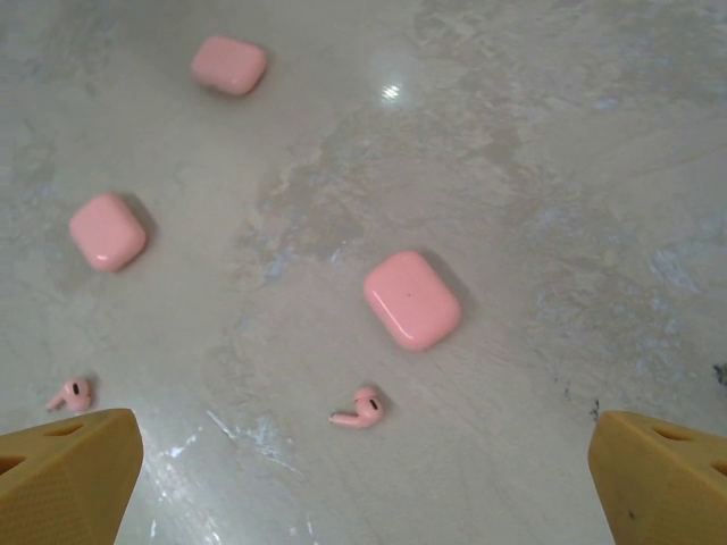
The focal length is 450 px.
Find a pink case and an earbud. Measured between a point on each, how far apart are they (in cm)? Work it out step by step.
Pink case: pixel (407, 295), depth ≈ 26.8 cm
Earbud: pixel (369, 409), depth ≈ 25.6 cm
Offset across the image ≈ 6.8 cm
Depth offset = 26.8 - 25.6 = 1.2 cm
Distance = √(offset across the image² + depth offset²) = √(6.8² + 1.2²) = 6.9 cm
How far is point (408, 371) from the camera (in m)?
0.273
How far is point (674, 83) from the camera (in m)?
0.307
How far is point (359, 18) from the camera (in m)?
0.376
